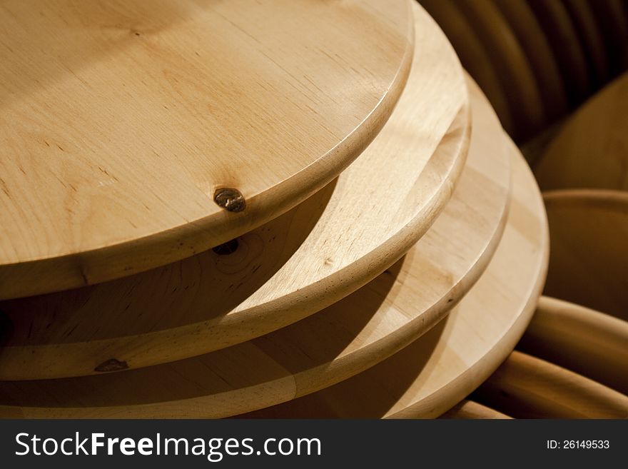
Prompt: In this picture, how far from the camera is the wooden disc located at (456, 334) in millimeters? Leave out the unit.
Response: 511

